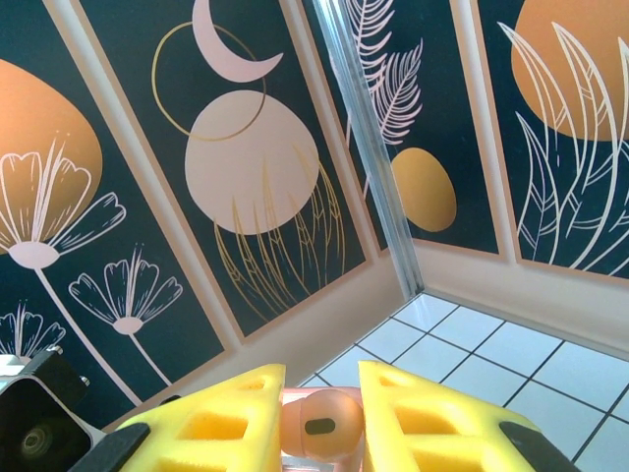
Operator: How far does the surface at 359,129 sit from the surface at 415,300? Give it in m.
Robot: 0.383
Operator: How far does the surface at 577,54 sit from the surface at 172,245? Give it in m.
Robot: 0.620
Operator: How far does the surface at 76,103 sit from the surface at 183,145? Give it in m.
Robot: 0.156
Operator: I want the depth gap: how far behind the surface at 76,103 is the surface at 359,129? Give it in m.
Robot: 0.239
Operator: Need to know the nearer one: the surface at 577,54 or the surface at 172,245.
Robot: surface at 577,54
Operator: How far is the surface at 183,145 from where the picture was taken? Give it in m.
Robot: 0.633
